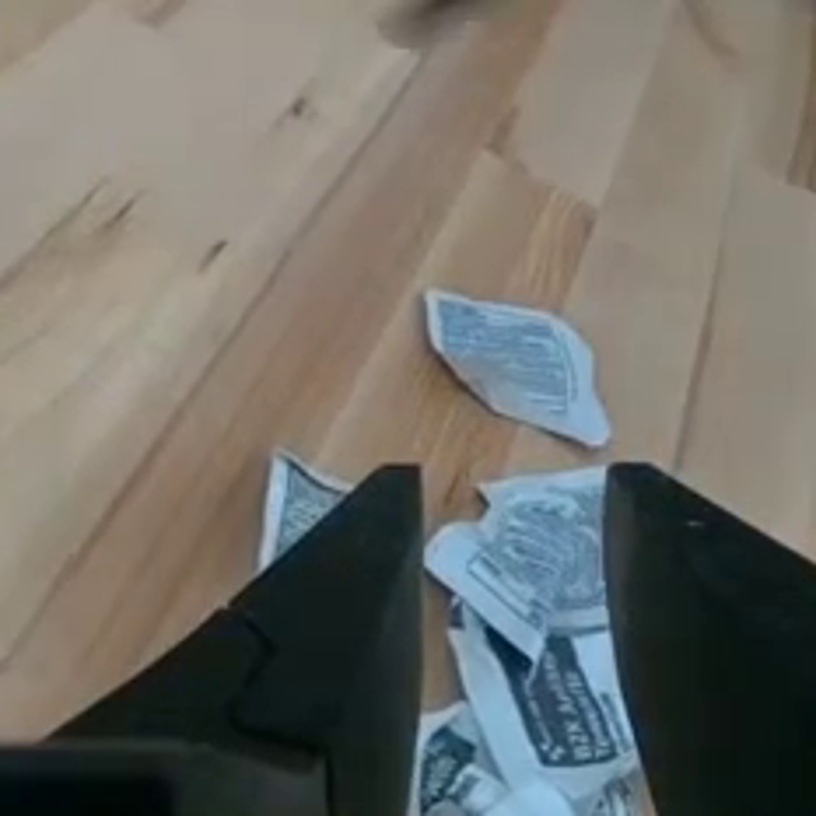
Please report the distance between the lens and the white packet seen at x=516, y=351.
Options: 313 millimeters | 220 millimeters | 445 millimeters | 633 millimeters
313 millimeters
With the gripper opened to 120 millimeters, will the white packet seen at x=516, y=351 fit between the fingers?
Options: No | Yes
Yes
